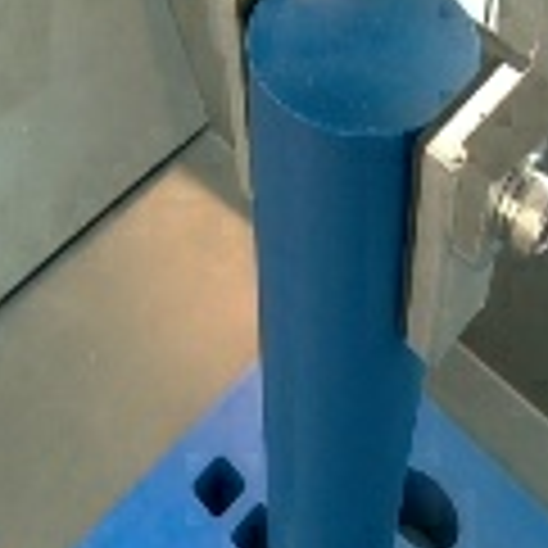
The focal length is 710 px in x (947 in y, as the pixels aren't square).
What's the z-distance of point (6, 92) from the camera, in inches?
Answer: 21.3
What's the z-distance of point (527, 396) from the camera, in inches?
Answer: 17.6
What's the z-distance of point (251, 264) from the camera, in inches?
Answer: 20.7
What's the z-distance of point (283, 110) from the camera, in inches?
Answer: 4.5
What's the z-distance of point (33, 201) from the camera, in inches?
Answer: 21.2
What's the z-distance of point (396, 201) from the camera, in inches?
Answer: 4.7
